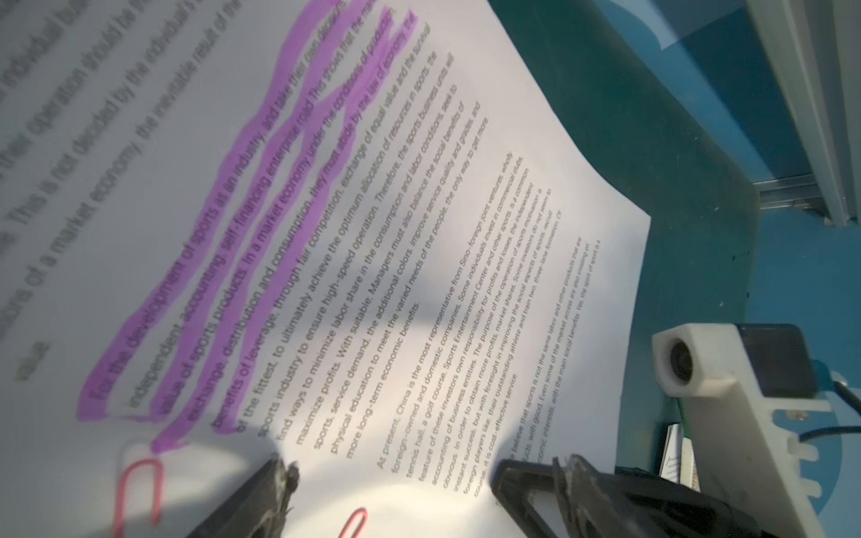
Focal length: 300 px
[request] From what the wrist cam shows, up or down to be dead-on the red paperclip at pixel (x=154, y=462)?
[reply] Up.
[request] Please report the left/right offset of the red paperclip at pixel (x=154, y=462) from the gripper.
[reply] Left: 0.073 meters.
